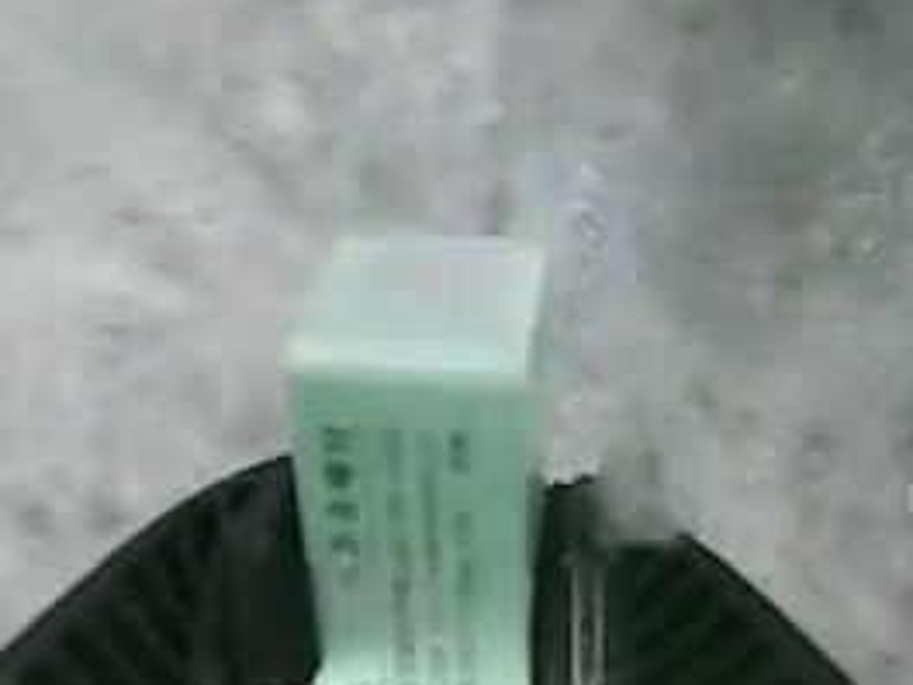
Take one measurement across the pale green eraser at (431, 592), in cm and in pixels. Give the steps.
Physical size ≈ 1.7 cm
Endpoints: (312, 591), (534, 594)
Apparent size = √((534 - 312)² + (594 - 591)²) = 222 px
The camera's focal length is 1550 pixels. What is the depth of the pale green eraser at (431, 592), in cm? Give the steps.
Distance = focal length × physical size / apparent size = 1550 × 1.7 / 222 = 11.9 cm
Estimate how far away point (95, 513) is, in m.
0.188
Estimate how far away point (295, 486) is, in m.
0.127
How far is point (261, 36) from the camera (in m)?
0.164
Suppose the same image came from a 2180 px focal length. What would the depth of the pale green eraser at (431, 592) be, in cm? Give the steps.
Distance = focal length × physical size / apparent size = 2180 × 1.7 / 222 = 16.7 cm
